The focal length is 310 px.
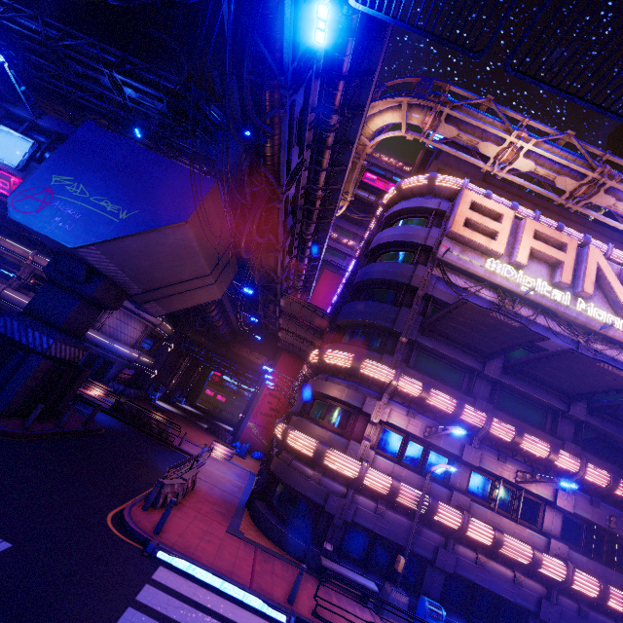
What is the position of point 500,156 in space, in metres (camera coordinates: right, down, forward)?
(11.36, -9.31, 18.69)

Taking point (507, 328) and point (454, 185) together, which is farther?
point (454, 185)

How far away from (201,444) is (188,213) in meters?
21.9

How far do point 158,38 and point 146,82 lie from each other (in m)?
33.7

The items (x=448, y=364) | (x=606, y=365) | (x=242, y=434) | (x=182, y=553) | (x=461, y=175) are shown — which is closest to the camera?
(x=182, y=553)

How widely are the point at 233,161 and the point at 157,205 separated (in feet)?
31.9

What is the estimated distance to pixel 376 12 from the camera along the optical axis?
6.12 metres

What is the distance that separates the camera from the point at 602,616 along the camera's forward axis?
14078mm

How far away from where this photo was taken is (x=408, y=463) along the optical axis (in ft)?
52.0

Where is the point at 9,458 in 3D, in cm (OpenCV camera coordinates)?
(-1048, 508, 1080)

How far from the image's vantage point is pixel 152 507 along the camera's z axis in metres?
11.8

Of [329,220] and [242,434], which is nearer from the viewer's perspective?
[329,220]

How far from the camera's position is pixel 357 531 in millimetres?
14641

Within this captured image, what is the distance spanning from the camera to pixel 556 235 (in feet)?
60.9

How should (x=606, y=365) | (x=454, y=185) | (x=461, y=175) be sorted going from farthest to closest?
1. (x=461, y=175)
2. (x=454, y=185)
3. (x=606, y=365)

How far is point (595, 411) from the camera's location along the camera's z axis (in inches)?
659

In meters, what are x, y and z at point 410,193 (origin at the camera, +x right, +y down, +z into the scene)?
(6.94, -8.31, 21.89)

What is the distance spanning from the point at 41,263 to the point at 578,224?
5051cm

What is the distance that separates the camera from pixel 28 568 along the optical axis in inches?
267

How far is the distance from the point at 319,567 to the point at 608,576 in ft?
45.1

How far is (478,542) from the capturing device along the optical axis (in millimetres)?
14234

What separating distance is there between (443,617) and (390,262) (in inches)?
657

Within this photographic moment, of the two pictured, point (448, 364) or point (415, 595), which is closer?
point (415, 595)
